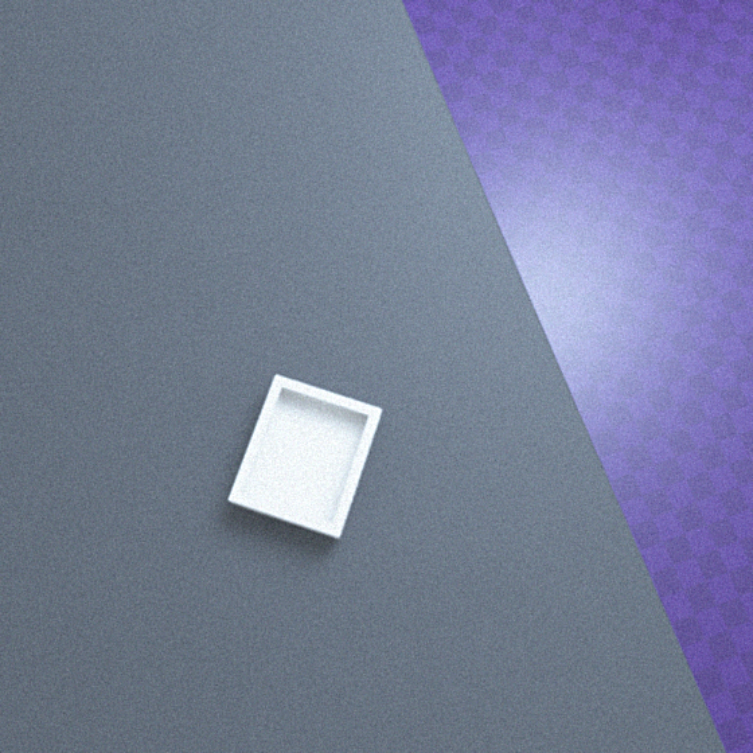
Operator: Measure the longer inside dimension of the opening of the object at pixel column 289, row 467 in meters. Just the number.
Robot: 0.071
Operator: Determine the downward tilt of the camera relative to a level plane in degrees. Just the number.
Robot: 74
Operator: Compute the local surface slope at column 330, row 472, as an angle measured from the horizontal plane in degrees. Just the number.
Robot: 0
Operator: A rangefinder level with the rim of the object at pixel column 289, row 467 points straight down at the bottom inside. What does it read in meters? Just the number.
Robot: 0.011
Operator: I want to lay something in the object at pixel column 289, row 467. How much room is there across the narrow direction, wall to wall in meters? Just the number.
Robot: 0.059
